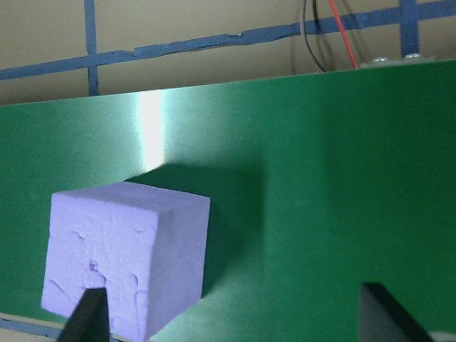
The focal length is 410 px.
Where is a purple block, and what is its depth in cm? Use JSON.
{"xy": [128, 237], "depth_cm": 18.4}
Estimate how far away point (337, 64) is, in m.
0.267
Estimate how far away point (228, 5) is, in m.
0.296
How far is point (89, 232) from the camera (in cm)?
19.2
